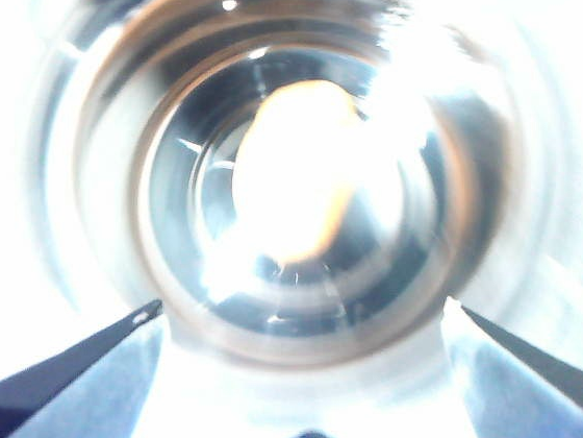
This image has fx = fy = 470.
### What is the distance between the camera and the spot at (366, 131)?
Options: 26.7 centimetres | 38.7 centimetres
26.7 centimetres

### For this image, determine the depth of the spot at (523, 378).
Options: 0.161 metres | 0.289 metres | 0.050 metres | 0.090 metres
0.090 metres

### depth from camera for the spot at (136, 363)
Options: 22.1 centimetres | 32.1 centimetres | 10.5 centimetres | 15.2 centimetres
10.5 centimetres

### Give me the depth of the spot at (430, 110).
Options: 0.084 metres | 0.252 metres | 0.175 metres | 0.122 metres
0.252 metres

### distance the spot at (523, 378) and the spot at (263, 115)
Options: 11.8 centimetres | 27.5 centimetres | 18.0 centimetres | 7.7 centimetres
18.0 centimetres

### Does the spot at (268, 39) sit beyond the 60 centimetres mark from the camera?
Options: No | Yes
No

